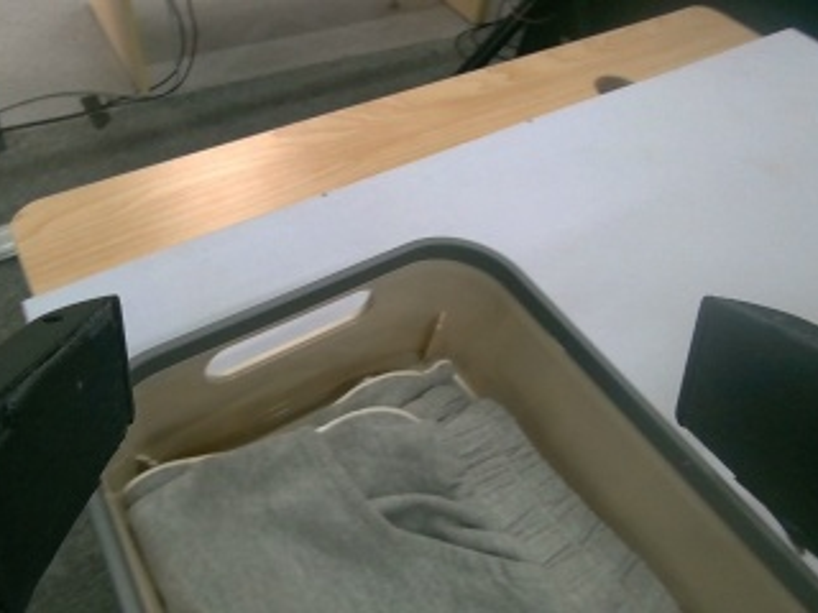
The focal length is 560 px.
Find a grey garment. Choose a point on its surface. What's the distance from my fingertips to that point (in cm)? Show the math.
Where the fingertips would meet: at (394, 316), depth ≈ 11.2 cm
Grey garment: at (313, 522), depth ≈ 22.1 cm
Ahead = object depth - fingertip depth = 22.1 - 11.2 = 10.9 cm
Right of the fingertips ≈ -2.3 cm
Down from the fingertips ≈ 8.4 cm
Distance = √(ahead² + right² + down²) = √(10.9² + (-2.3)² + 8.4²) = 14.0 cm
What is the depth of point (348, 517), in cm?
22.1
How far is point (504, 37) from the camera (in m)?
1.588
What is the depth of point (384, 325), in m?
0.281
